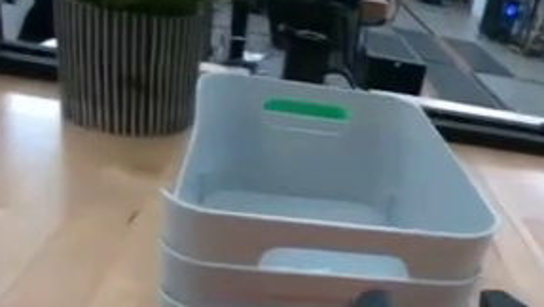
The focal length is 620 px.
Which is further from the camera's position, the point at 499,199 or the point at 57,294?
the point at 499,199

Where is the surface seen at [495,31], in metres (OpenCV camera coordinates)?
(1.917, -1.057, 5.094)

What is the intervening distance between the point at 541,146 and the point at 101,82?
0.540 metres

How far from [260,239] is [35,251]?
0.217m

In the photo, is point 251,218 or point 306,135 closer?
point 251,218

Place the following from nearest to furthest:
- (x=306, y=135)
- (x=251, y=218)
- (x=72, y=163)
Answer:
(x=251, y=218), (x=306, y=135), (x=72, y=163)

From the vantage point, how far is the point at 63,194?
0.506 m

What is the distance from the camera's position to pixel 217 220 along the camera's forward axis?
0.872 feet

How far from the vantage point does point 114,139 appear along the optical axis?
0.623m

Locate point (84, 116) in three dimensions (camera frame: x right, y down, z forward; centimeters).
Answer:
(-17.9, -3.4, 64.1)

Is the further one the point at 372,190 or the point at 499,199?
the point at 499,199

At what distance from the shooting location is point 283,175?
485 millimetres

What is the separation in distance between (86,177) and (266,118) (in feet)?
0.564

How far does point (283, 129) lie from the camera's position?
471 mm

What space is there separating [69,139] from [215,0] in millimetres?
192

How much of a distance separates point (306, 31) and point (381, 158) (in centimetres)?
29.3

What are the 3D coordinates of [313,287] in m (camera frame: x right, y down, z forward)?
(0.018, 0.057, 0.259)

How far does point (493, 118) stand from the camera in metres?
0.838

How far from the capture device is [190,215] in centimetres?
26.7

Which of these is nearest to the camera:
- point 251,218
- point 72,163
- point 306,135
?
point 251,218

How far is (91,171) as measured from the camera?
549mm

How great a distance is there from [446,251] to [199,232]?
0.356 ft

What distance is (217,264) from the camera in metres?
0.265
